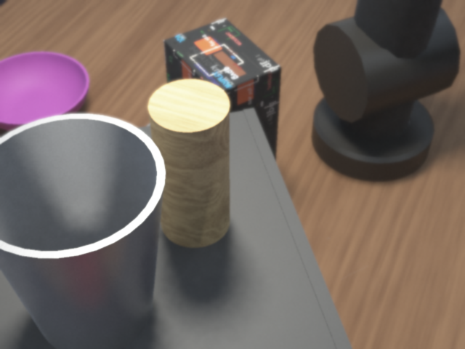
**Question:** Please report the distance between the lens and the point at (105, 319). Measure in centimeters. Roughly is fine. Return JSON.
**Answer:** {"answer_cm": 32}

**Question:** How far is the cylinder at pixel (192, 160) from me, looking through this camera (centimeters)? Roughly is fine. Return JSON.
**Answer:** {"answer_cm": 35}

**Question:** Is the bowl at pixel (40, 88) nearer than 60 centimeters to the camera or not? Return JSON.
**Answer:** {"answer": false}

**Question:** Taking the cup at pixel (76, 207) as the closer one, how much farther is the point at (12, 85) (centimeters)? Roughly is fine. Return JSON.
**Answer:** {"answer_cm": 48}

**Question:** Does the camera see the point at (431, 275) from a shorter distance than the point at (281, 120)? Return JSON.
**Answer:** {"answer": true}

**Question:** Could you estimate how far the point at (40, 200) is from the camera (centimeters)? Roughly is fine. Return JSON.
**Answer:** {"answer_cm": 35}

